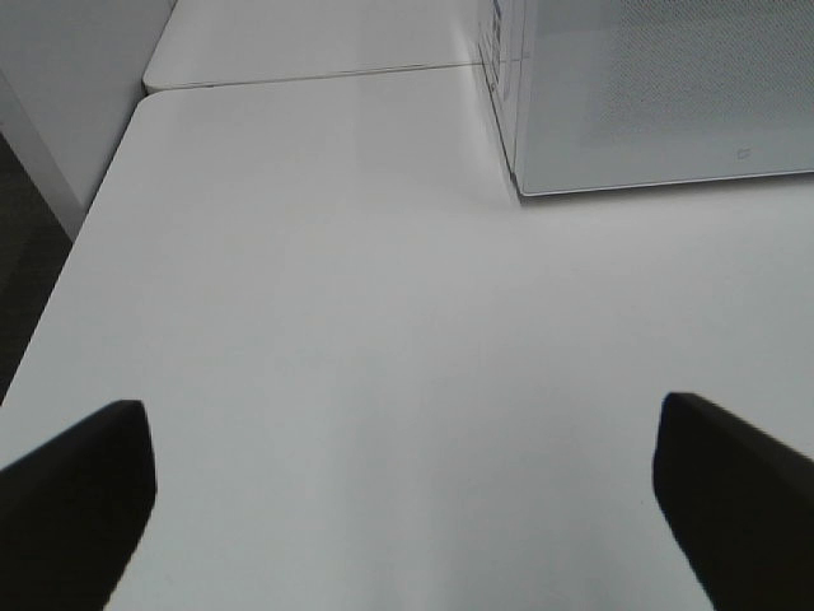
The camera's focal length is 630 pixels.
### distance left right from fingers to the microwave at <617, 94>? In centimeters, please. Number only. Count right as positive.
15.2

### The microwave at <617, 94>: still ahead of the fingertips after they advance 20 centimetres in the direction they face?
yes

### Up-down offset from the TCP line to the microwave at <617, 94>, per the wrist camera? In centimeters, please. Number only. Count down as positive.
-3.6

